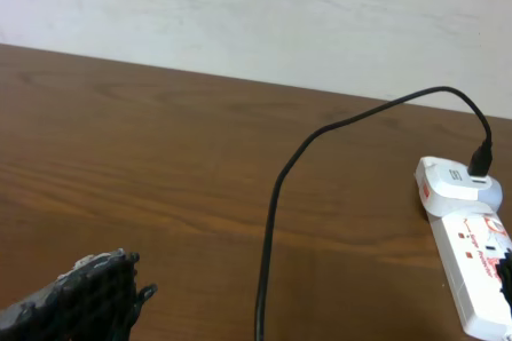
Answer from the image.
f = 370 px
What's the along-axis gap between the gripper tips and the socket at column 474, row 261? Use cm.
The socket at column 474, row 261 is 15.9 centimetres ahead.
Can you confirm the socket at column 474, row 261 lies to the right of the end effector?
yes
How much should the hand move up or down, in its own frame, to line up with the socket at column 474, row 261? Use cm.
It's 13.6 centimetres down.
